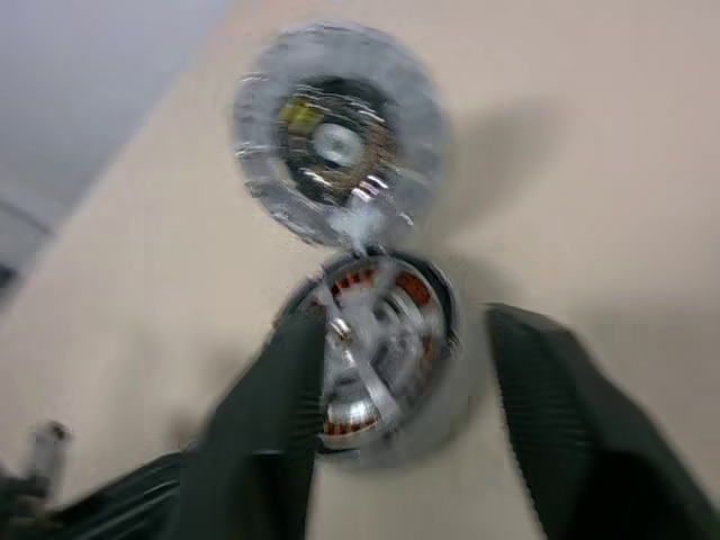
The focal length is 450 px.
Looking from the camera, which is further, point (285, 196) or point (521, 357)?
point (285, 196)

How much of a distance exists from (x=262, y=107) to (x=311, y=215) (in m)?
0.050

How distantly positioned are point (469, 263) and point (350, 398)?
8.2 cm

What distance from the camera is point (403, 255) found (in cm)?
18.9

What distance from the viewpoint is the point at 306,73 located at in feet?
0.572

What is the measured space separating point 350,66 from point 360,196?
2.05 inches

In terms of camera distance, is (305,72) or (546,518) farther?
(305,72)

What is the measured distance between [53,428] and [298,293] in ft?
0.433

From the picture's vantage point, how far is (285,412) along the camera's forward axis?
6.7 cm

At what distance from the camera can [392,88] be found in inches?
6.71

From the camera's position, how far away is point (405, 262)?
18.5 centimetres

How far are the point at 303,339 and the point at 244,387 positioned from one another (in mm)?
16

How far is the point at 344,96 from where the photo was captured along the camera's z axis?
0.178 meters

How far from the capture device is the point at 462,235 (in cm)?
21.0

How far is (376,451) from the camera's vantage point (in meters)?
0.155

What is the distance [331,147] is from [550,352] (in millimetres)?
139

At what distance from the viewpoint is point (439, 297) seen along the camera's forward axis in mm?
169

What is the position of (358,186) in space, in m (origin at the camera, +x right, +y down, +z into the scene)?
(0.001, -0.037, 0.192)

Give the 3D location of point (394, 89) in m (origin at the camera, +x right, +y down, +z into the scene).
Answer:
(0.015, -0.070, 0.170)

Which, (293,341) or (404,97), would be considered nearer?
(293,341)

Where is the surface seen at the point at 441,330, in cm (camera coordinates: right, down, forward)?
(3.1, 2.2, 16.2)
